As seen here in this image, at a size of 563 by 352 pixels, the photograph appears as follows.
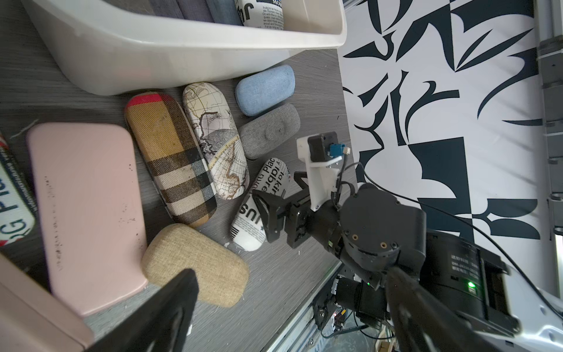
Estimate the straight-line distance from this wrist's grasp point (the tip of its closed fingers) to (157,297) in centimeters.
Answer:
5.4

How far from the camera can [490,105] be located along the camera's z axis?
1.679 ft

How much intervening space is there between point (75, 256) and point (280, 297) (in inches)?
12.80

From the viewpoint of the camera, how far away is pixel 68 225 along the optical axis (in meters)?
0.17

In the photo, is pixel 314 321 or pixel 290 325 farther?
pixel 314 321

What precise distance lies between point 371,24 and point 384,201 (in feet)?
2.31

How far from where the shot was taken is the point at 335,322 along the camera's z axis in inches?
19.93

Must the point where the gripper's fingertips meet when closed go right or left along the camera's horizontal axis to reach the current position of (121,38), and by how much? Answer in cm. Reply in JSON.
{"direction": "left", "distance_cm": 7.6}

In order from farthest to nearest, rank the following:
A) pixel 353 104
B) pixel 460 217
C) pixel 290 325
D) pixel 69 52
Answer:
pixel 353 104
pixel 460 217
pixel 290 325
pixel 69 52

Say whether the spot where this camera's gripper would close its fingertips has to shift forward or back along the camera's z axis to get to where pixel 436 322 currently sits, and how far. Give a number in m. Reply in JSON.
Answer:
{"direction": "back", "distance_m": 0.031}

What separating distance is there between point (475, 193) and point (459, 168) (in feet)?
0.25

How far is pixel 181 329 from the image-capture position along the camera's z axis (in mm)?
85

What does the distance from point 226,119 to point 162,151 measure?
0.09 meters

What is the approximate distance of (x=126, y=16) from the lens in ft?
0.30

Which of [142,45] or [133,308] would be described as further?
[133,308]

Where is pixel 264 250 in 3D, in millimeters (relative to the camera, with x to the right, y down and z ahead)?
(-42, 141, 368)

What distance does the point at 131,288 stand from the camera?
0.640 feet

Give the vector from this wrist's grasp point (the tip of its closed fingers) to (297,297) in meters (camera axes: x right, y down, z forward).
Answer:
(0.023, 0.209, 0.330)

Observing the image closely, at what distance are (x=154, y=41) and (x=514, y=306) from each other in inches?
12.88

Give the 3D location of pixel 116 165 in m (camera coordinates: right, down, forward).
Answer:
(-0.167, -0.004, 0.193)

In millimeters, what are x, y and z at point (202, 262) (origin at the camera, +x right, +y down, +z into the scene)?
(-99, 102, 230)

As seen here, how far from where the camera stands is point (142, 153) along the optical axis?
21.3 centimetres

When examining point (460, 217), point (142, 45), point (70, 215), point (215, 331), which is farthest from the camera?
point (460, 217)

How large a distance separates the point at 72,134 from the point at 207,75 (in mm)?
139

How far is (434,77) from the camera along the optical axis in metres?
0.57

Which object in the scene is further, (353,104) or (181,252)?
(353,104)

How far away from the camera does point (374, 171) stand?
0.74 meters
